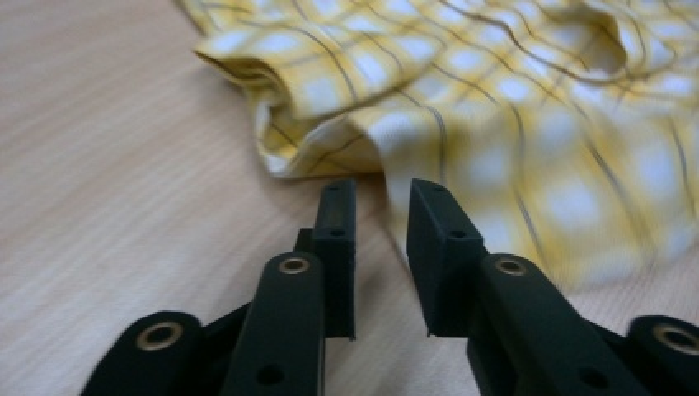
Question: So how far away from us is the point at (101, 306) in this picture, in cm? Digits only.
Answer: 11.3

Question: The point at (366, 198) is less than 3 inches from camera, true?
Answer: no

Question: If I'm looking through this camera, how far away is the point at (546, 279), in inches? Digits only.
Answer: 2.7

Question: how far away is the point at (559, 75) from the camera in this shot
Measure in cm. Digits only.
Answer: 18.7

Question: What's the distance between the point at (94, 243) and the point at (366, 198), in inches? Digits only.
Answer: 3.8

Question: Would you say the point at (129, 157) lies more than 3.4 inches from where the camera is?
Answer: yes

